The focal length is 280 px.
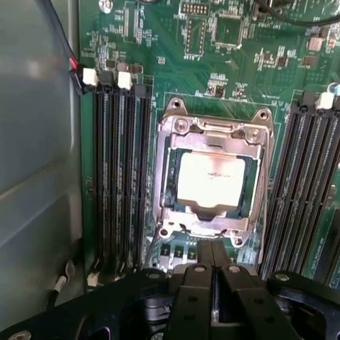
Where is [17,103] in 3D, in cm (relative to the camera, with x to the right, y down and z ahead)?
(-6.9, -3.0, 13.1)

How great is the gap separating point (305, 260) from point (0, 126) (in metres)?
0.21

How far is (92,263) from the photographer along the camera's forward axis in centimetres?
22.3

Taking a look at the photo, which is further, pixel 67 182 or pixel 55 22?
pixel 67 182

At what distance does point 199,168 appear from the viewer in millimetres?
184

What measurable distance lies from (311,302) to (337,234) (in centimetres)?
12.0

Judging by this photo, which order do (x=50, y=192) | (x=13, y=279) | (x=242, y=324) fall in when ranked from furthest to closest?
(x=50, y=192) > (x=13, y=279) > (x=242, y=324)

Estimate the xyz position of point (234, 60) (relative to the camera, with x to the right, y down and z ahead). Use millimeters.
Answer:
(39, -66, 167)

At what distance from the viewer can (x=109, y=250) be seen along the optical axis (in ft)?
0.73

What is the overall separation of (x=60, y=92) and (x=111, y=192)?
2.96 inches

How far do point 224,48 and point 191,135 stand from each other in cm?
5.6

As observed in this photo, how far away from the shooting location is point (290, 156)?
178 millimetres

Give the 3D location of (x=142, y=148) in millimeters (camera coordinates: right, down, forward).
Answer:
(-18, -15, 192)

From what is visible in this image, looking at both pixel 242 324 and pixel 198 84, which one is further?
pixel 198 84

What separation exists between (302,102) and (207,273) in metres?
0.11

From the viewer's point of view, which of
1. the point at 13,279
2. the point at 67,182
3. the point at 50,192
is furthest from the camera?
the point at 67,182

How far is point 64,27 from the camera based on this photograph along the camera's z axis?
0.16 m

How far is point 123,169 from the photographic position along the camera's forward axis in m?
0.20

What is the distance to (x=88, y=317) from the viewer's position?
3.20 inches

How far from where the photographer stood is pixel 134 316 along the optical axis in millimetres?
95

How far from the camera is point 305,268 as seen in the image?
8.15 inches

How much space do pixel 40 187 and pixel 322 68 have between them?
178 mm
